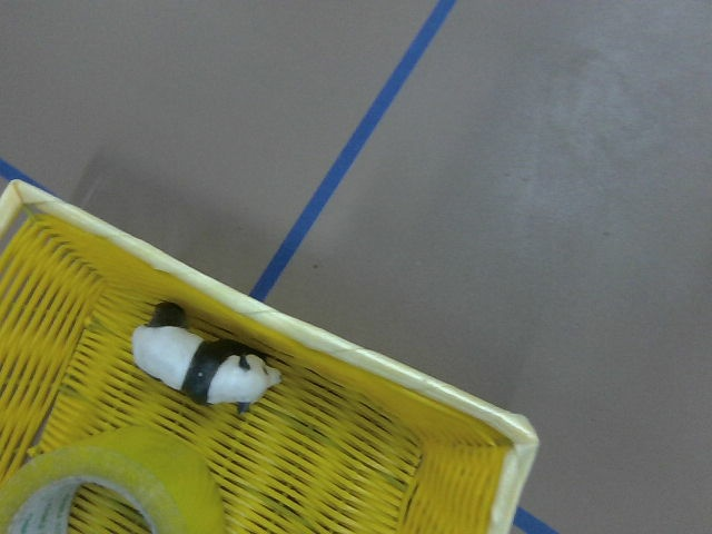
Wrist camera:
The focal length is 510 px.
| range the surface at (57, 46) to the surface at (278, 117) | 0.171 m. |
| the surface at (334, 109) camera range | 0.333 m. |
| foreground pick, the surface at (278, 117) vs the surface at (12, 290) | The surface at (12, 290). |
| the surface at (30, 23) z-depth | 0.363 m. |
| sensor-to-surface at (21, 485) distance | 0.262 m. |
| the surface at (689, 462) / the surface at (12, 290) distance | 0.387 m. |
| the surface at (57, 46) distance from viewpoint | 0.359 m. |
